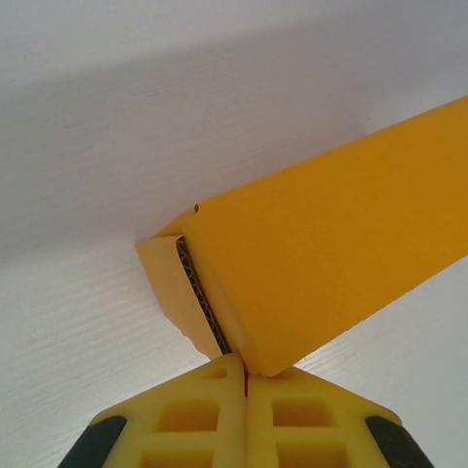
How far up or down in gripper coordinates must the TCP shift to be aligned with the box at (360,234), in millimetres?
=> Go 32 mm up.
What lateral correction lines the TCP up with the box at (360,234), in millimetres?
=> About 29 mm to the right, I think.
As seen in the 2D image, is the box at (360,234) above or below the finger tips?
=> In the 2D image, the box at (360,234) is above the finger tips.
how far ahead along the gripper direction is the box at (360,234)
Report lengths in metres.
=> 0.013 m or so.
